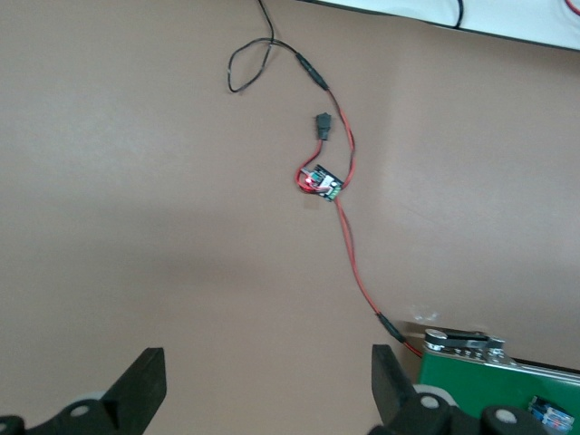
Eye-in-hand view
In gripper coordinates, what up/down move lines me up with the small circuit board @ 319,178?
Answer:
up by 9.3 centimeters
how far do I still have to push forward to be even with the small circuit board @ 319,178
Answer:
~36.6 centimeters
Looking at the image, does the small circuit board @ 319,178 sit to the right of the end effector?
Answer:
yes
